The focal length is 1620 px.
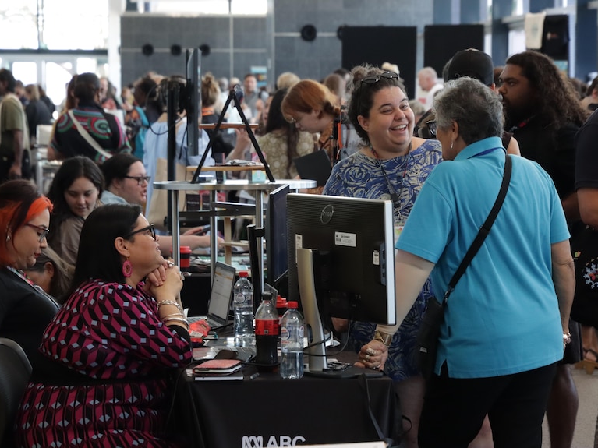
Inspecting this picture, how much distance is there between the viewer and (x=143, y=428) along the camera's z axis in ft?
15.5

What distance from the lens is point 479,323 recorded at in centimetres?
433

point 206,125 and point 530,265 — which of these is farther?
point 206,125

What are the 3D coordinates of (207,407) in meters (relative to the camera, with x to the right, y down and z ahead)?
(-0.25, 0.50, 4.45)

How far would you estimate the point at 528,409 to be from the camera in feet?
14.8

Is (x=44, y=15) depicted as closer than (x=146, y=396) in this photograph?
No

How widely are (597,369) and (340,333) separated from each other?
186 inches

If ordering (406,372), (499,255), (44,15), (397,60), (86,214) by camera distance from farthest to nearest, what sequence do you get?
(44,15), (397,60), (86,214), (406,372), (499,255)

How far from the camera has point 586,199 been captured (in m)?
5.42

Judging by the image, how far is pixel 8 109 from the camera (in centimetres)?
1671

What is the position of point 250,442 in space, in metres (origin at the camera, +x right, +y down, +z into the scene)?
(-0.13, 0.61, 4.47)

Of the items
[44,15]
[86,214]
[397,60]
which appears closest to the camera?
[86,214]

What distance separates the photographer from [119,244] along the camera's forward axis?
16.3ft

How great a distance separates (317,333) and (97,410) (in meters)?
0.67

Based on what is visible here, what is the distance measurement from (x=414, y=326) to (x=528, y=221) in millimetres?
935

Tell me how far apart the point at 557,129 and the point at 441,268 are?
2.17m

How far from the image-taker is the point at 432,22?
102ft

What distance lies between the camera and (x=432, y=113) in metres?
7.13

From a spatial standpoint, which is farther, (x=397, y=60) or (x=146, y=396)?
(x=397, y=60)

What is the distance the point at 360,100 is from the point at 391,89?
0.40 ft

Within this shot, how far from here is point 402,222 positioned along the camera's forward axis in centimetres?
533

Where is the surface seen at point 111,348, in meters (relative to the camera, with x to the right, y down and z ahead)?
(-0.54, 0.36, 4.66)

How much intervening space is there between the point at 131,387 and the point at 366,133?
4.55 feet
